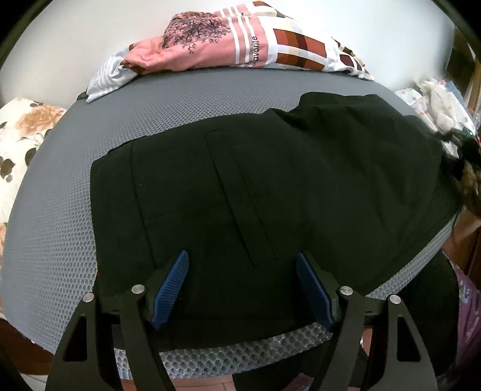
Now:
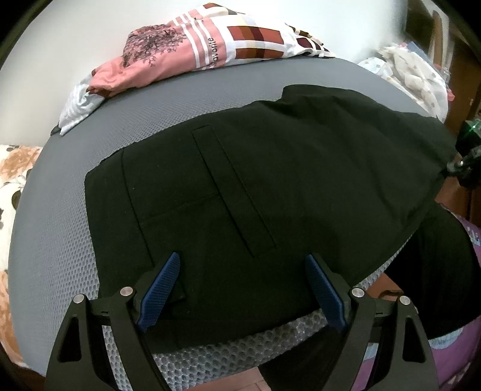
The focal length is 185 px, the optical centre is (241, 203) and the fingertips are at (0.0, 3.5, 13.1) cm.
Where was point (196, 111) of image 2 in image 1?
[223, 109]
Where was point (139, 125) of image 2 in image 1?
[164, 112]
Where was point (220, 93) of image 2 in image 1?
[251, 95]
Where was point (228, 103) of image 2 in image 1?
[256, 107]
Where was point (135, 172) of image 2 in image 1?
[143, 169]
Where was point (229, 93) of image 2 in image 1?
[261, 96]
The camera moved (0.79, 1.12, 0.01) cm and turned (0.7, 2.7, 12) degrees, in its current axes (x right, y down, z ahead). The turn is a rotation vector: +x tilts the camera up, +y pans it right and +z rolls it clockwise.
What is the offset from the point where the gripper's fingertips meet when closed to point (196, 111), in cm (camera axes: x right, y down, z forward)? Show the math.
Match in image 1: (223, 109)
Lens distortion: too large to triangulate
Estimated depth: about 23.8 cm
Right of the camera: about -6.4 cm
Down from the camera: about -13.3 cm
Offset = (right, down, depth) - fingertips = (-6.4, -13.3, 23.8) - (0.0, 3.5, 13.1) = (-6.4, -16.8, 10.7) cm
Is that point where the fingertips would close? no
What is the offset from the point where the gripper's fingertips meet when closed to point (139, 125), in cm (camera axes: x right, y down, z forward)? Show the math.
Match in image 1: (164, 112)
Lens distortion: too large to triangulate
Estimated depth: about 23.2 cm
Right of the camera: about -15.4 cm
Down from the camera: about -11.9 cm
Offset = (right, down, depth) - fingertips = (-15.4, -11.9, 23.2) - (0.0, 3.5, 13.1) = (-15.4, -15.4, 10.1) cm
Is that point where the fingertips would close? no
